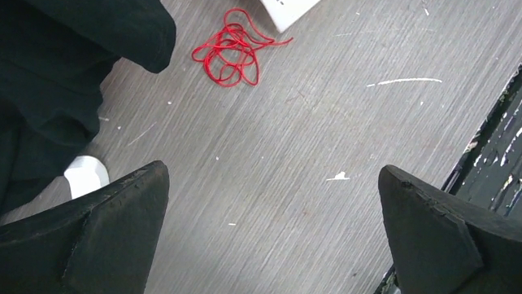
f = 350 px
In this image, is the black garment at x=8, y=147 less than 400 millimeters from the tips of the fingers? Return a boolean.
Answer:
true
